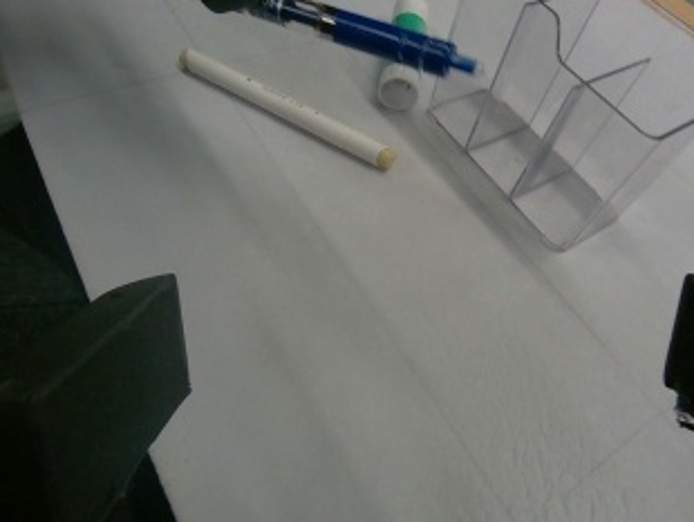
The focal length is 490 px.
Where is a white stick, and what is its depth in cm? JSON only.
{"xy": [283, 106], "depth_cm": 28.3}
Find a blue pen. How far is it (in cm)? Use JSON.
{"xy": [368, 34], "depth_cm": 17.2}
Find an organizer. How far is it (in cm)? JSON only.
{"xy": [533, 122], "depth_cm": 24.0}
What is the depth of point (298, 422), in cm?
20.0
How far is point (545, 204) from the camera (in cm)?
26.2
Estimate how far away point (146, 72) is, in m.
0.292
